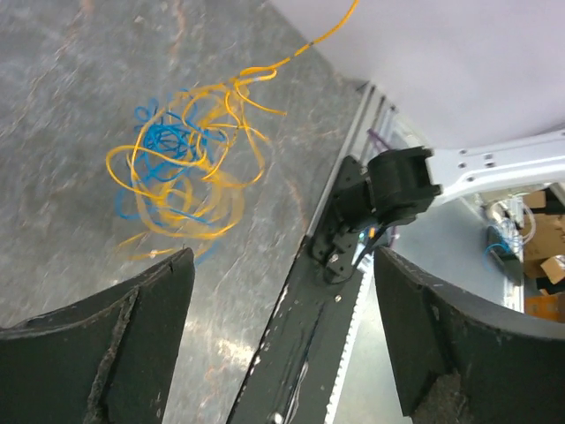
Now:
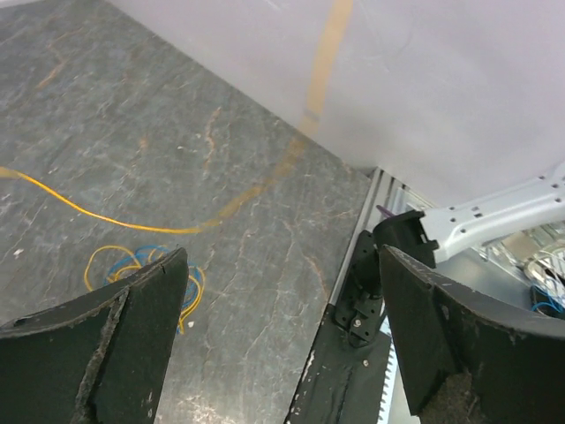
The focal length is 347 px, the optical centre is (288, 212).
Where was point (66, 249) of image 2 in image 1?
out of view
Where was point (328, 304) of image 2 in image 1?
[306, 235]
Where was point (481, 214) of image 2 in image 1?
[493, 164]
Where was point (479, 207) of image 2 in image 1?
[493, 155]
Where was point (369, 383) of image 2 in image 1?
[338, 319]
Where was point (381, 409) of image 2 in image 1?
[347, 342]
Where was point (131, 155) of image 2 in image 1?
[69, 20]
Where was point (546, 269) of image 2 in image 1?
[505, 211]
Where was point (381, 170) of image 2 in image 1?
[373, 86]
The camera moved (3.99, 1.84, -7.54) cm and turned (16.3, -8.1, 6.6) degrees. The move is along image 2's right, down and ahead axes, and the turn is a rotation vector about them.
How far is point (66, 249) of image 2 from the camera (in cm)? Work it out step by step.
Same point in image 1: out of view, so can't triangulate
Estimated depth ≈ 39.6 cm
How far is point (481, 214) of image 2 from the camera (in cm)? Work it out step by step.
Same point in image 1: (493, 164)
Lens distortion: small
With the camera's turn undone = (493, 164) rotated by (-16.3, 8.1, -6.6) degrees = (562, 235)
Shift in x = 562 − 481 = 81 px
Pixels from centre = 562 − 288 = 274 px
Depth = (focal length × move right − pixels from centre × move ahead) ÷ shift = (347 × 3.99 − 274 × (-7.54)) ÷ 81 = (1384.53 − (-2065.96)) ÷ 81 = 3450.49 ÷ 81 = 42.6 cm
